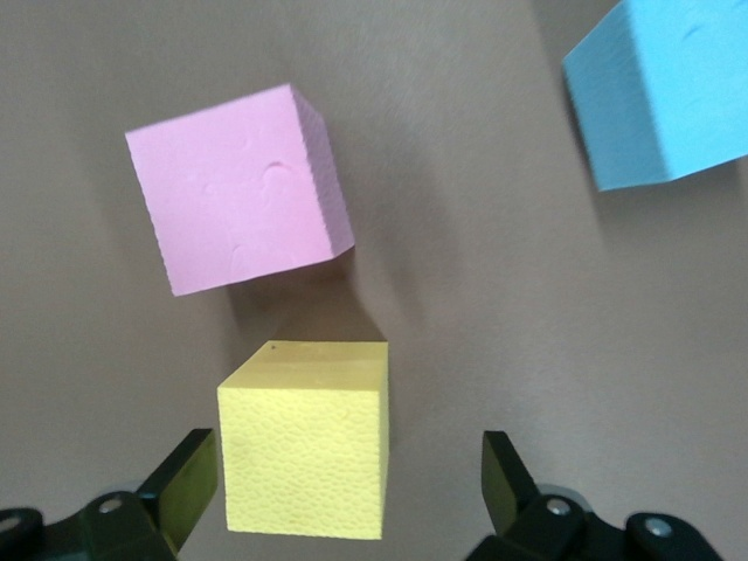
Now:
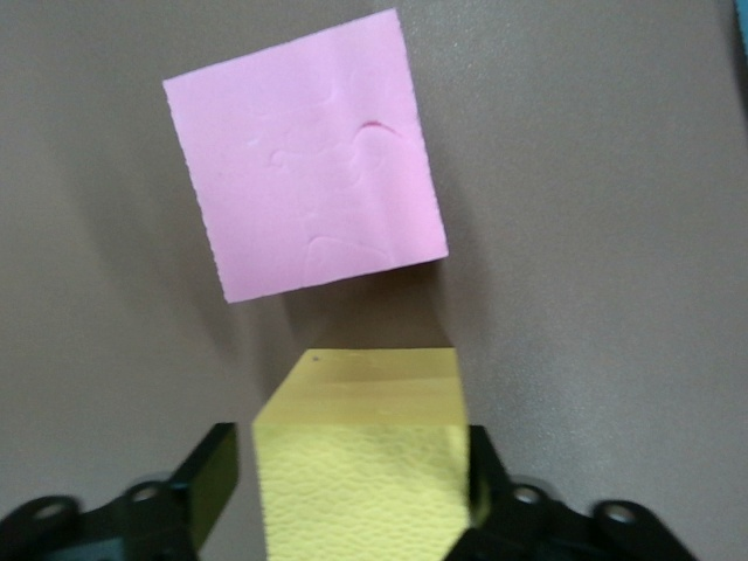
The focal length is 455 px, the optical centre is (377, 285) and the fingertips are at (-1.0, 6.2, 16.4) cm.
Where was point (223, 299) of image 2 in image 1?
[172, 293]
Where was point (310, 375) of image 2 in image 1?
[266, 358]
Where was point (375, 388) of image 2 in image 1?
[315, 366]
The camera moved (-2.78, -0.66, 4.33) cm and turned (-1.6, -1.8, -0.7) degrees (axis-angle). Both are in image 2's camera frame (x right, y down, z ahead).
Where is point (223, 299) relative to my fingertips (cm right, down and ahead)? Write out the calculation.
In image 1: (172, 293)
Lens distortion: small, but the parallax is too slight for a reliable depth
Depth by eye ≈ 18.7 cm
Right of the camera = (x - centre x) × depth / focal length = (223 - 377) × 18.7 / 455 = -6.3 cm
Down from the camera = (y - centre y) × depth / focal length = (299 - 285) × 18.7 / 455 = 0.6 cm
From the fingertips = (right, down, depth) - fingertips = (-6.3, 0.6, 18.7) - (-1.0, 6.2, 16.4) = (-5.3, -5.6, 2.3) cm
Between the fingers? no
